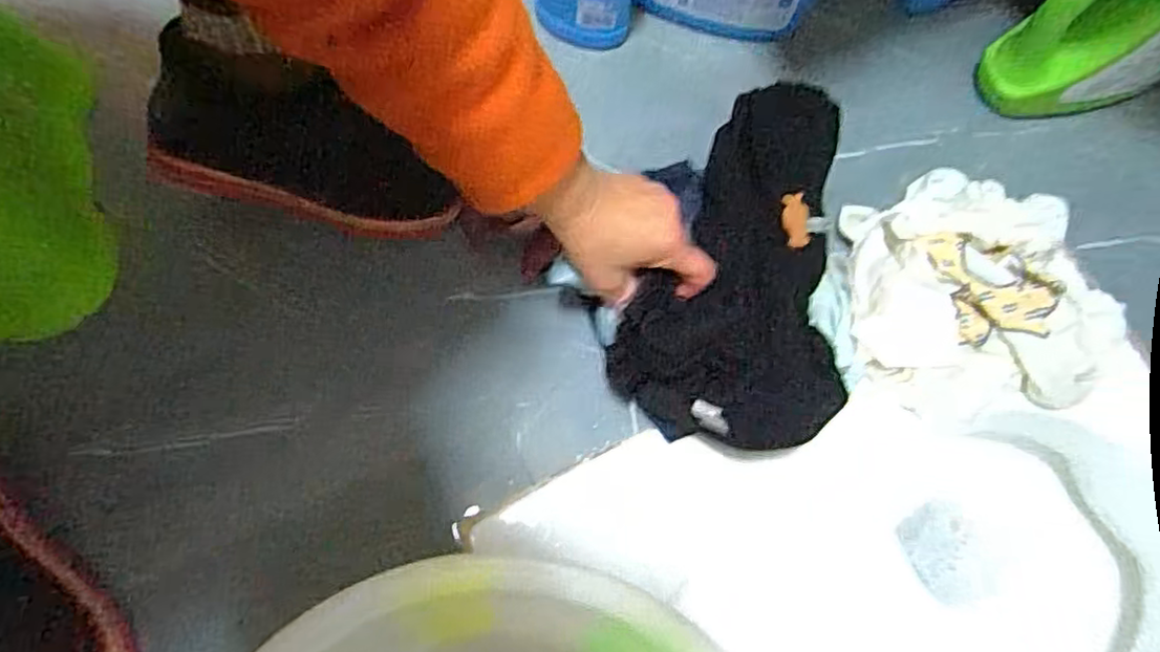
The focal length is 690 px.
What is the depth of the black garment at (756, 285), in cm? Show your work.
Endpoints: (740, 93), (747, 451)
Real size ≈ 27.4 cm
Apparent size = √((747 − 740)² + (451 − 93)²) = 358 px
Distance from the camera = focal length × real size ÷ apparent size = 690 × 27.4 ÷ 358 = 52.8 cm
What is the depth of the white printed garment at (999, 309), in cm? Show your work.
Endpoints: (850, 304), (1123, 306)
Real size ≈ 21.5 cm
Apparent size = √((1123 − 850)² + (306 − 304)²) = 273 px
Distance from the camera = focal length × real size ÷ apparent size = 690 × 21.5 ÷ 273 = 54.3 cm
